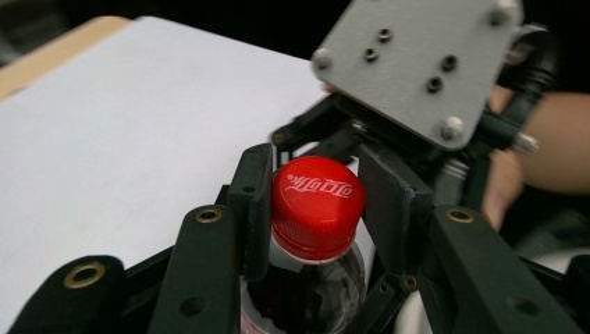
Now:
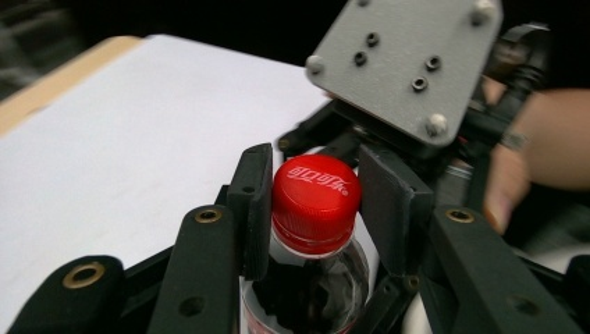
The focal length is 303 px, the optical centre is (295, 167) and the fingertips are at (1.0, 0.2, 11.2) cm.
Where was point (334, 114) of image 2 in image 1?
[334, 110]
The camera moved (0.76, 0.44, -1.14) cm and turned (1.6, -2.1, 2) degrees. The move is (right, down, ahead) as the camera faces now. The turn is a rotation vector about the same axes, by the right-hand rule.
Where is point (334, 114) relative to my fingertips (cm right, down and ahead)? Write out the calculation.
Same point in image 1: (334, 110)
Lens distortion: small
Corrected for the turn = (334, 110) rotated by (-1.6, 2.1, -2) degrees = (343, 117)
Shift in x = 343 - 334 = 9 px, too small to triangulate
Estimated depth ~ 15.9 cm
Right of the camera = (x - centre x) * depth / focal length = (334 - 295) * 15.9 / 303 = 2.0 cm
Down from the camera = (y - centre y) * depth / focal length = (114 - 167) * 15.9 / 303 = -2.8 cm
Offset = (right, down, depth) - fingertips = (2.0, -2.8, 15.9) - (1.0, 0.2, 11.2) = (1.0, -3.0, 4.7) cm
Between the fingers? no
